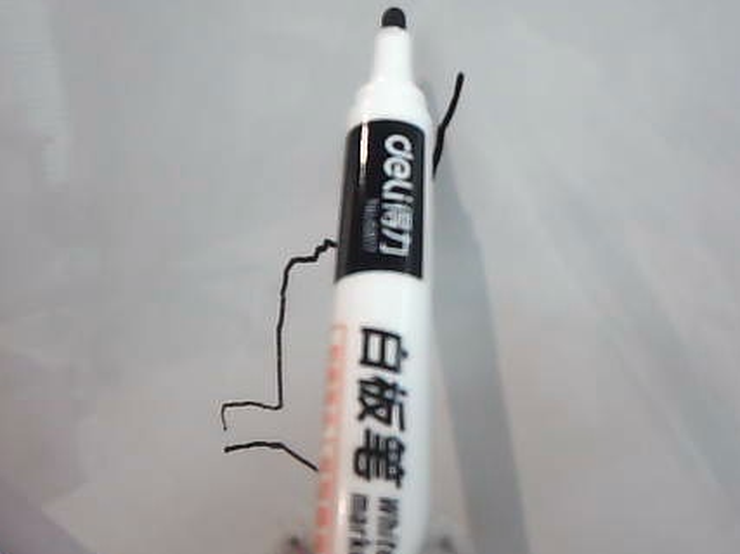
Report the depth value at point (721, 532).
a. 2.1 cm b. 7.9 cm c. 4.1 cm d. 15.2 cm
d.
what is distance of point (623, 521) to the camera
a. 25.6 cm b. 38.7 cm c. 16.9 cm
c.
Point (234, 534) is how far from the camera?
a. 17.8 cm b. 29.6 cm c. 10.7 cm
b.
